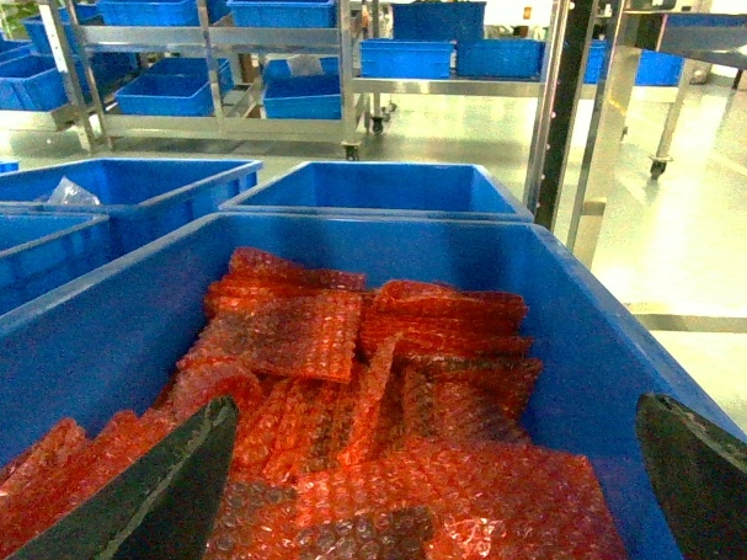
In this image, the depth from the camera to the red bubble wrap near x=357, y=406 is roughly 336 millimeters.
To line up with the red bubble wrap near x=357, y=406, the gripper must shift left.
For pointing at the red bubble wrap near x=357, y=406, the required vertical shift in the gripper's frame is down.
